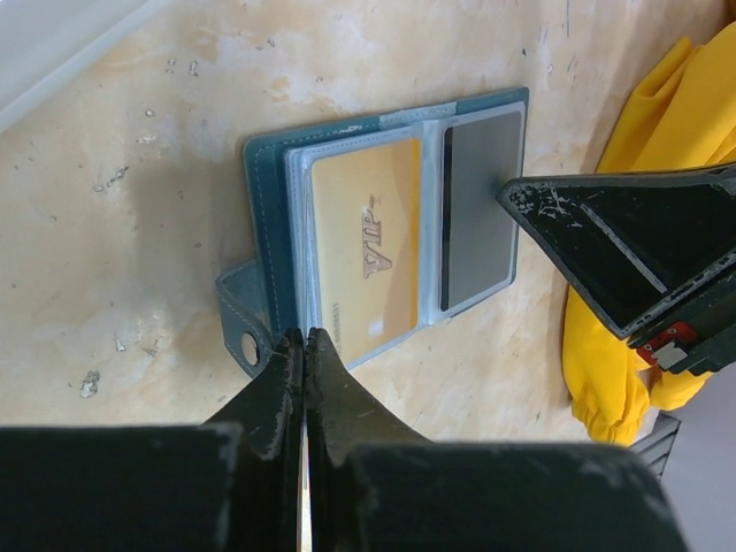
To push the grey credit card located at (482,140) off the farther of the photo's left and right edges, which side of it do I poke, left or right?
right

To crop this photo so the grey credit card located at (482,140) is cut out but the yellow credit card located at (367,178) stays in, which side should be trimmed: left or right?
right

